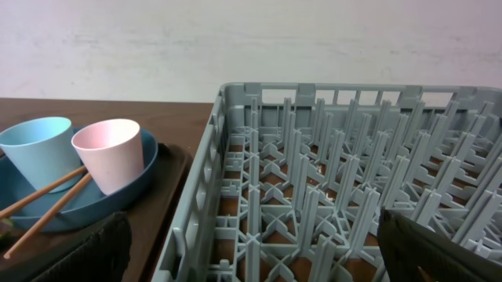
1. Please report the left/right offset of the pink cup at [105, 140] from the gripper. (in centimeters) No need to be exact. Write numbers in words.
Left by nineteen centimetres
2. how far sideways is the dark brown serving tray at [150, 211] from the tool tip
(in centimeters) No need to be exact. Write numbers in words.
Left by twelve centimetres
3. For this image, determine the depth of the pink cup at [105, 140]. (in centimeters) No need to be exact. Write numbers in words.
Thirty-three centimetres
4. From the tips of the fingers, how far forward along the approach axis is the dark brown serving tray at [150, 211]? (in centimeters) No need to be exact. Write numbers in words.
Seventeen centimetres
